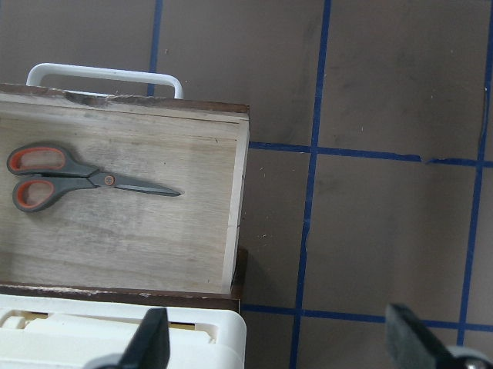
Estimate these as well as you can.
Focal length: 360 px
Along the viewing direction, how far away is the white bar handle? [cm] Use a full sentence.
Looking through the camera, the white bar handle is about 38.6 centimeters away.

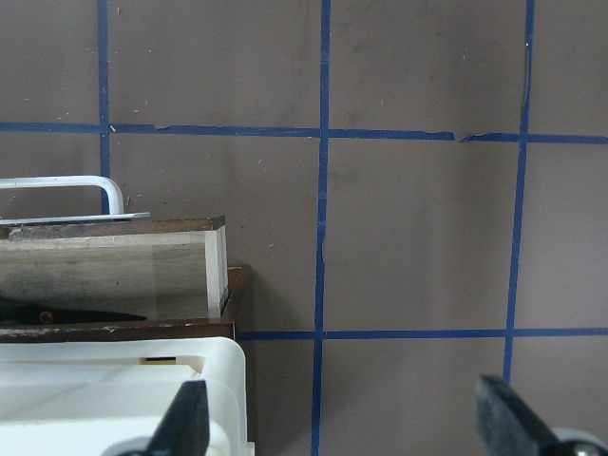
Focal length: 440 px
Along the viewing direction, how far away is the white bar handle? [cm] Use a full sentence.
Looking through the camera, the white bar handle is about 49.0 centimeters away.

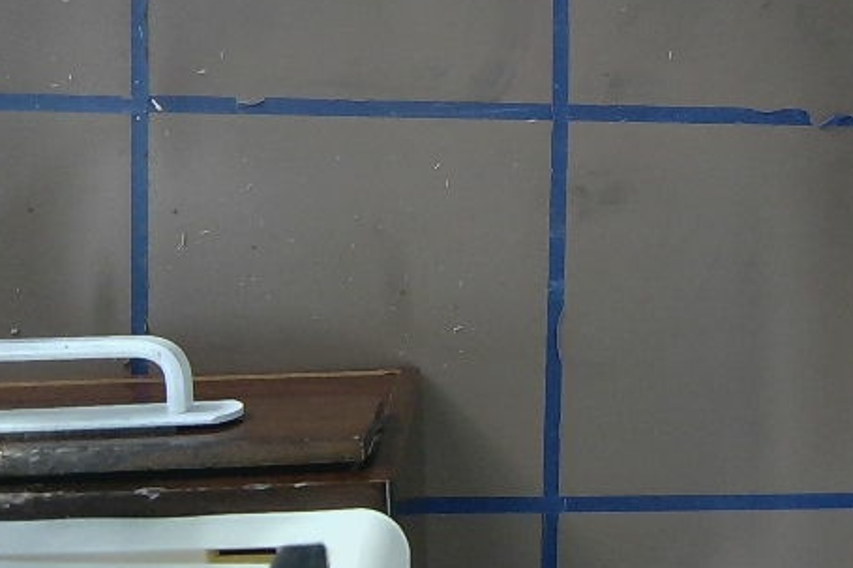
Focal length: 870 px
Along the viewing direction, how far away is the white bar handle? [cm] Use a full sentence.
Looking through the camera, the white bar handle is about 38.9 centimeters away.

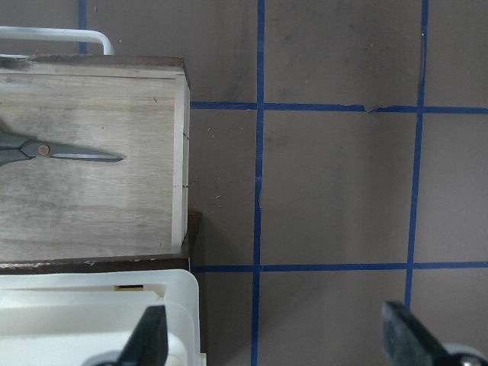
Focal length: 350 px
Along the viewing direction, how far away is the white bar handle? [cm] Use a full sentence.
Looking through the camera, the white bar handle is about 34.7 centimeters away.

